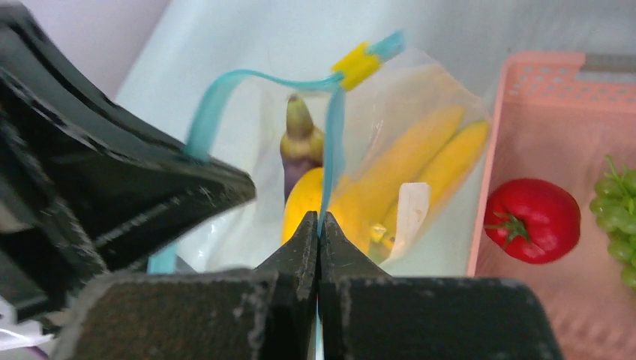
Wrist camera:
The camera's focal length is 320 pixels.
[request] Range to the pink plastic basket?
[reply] about 35.5 cm
